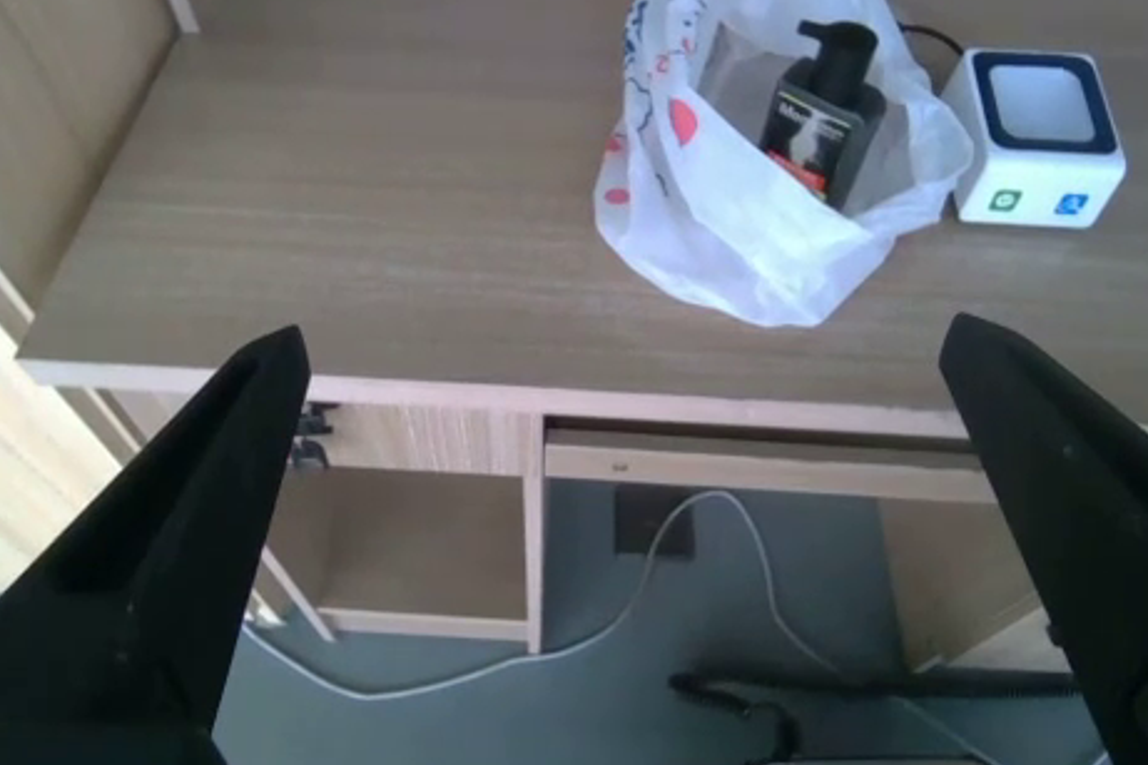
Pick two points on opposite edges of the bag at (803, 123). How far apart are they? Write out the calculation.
Actual span ≈ 21.5 cm
Edges: (623, 89), (970, 156)
Apparent span = √((970 - 623)² + (156 - 89)²) = 353 px
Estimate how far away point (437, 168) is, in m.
0.579
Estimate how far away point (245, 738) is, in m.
1.019
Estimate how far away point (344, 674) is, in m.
1.058
